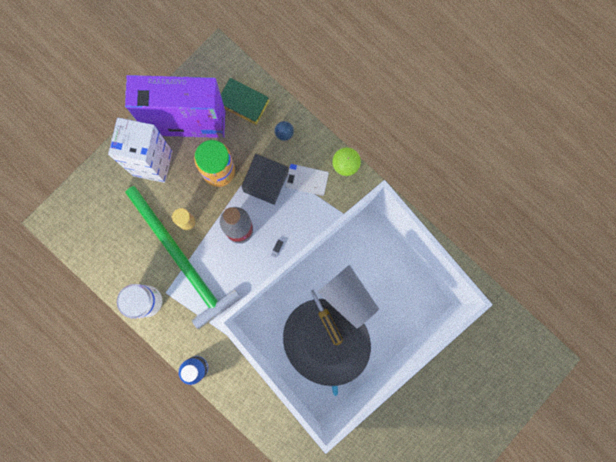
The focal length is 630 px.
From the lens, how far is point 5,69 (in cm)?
234.1

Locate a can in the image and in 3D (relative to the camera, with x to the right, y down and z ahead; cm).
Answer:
(138, 301), at (-32.6, 13.6, 121.5)

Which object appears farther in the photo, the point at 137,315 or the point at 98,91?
the point at 98,91

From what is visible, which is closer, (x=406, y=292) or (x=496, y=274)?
(x=406, y=292)

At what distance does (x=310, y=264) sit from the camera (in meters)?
1.356

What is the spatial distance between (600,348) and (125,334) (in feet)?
5.676

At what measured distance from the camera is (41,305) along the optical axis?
7.380 ft

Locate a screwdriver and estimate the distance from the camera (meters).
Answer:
[328,322], 1.204 meters

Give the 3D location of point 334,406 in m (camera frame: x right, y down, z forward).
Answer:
(0.056, 0.369, 1.324)

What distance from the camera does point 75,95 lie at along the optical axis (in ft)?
7.682

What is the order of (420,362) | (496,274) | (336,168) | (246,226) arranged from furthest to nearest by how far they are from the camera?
(496,274), (336,168), (246,226), (420,362)

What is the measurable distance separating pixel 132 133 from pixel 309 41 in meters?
1.392

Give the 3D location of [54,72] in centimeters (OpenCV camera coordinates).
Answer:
(-94.6, -59.0, 234.8)

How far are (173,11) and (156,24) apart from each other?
8.2 centimetres

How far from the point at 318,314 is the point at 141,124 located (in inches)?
19.27

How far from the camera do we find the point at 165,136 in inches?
54.23

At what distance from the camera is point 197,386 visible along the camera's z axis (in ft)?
4.331

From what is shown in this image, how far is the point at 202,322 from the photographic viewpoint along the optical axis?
4.297 ft

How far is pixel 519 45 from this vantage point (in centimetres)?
244.0
